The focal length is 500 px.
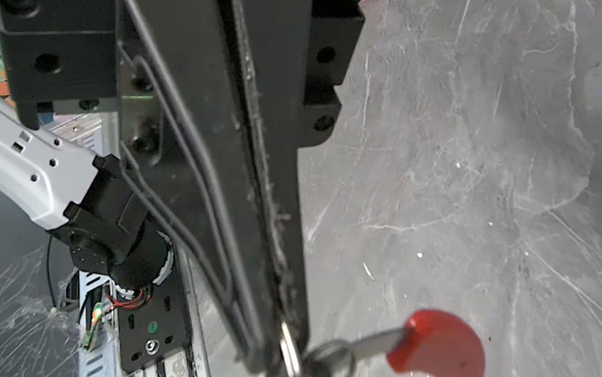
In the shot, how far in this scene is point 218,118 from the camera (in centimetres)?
10.4

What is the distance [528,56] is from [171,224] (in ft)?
1.875

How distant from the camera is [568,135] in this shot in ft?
1.686

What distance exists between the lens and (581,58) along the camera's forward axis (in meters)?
0.558

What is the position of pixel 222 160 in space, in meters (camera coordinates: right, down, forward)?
(-0.016, -0.006, 0.103)

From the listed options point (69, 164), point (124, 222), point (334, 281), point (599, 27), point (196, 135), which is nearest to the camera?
point (196, 135)

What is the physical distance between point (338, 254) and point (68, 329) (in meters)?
0.295

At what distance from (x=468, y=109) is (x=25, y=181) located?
449 mm

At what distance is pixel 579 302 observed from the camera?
0.436m

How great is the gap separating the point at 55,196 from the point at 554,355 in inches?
16.37

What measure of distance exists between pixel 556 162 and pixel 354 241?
8.33 inches

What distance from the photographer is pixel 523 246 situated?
472 mm

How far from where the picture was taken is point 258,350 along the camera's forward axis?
0.328ft

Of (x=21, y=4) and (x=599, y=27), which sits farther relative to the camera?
(x=599, y=27)

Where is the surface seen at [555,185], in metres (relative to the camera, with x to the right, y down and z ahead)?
(0.245, -0.006, 0.493)

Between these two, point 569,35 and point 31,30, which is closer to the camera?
point 31,30

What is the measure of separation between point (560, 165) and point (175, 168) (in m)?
0.478

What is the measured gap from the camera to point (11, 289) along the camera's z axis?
60.3 centimetres

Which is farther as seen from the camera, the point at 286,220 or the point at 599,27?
the point at 599,27

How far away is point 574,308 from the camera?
43.6 cm

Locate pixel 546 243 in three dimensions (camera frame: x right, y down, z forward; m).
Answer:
(0.220, 0.042, 0.467)

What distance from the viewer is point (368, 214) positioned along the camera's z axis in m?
0.533

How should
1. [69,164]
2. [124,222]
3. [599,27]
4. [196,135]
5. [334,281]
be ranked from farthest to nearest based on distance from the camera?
[599,27] → [334,281] → [124,222] → [69,164] → [196,135]
